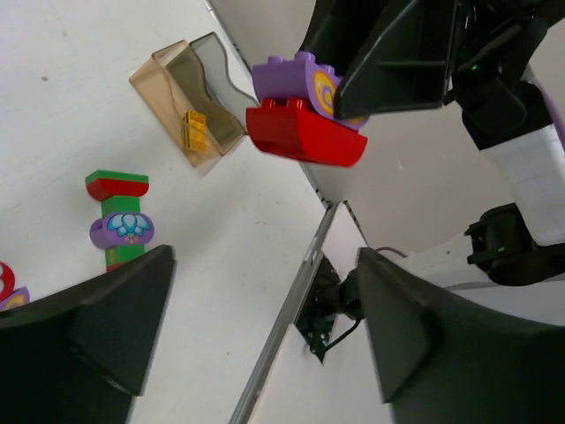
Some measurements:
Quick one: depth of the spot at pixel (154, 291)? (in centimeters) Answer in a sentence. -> The image puts the spot at pixel (154, 291) at a depth of 12.9 centimeters.
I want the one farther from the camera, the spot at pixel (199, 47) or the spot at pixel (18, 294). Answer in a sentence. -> From the camera's viewpoint, the farther of the spot at pixel (199, 47) and the spot at pixel (18, 294) is the spot at pixel (199, 47).
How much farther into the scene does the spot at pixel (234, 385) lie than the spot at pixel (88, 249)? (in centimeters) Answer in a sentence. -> Subtracting the depth of the spot at pixel (88, 249) from that of the spot at pixel (234, 385) gives 11.7 centimeters.
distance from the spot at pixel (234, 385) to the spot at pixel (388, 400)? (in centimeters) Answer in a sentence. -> Measured in 3D, the distance from the spot at pixel (234, 385) to the spot at pixel (388, 400) is 45.1 centimeters.
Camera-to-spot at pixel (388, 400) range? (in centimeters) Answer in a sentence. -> Measured from the camera, the spot at pixel (388, 400) is 10.7 centimeters away.
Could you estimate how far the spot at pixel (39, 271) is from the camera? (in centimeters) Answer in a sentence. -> The spot at pixel (39, 271) lies at roughly 34.4 centimeters from the camera.
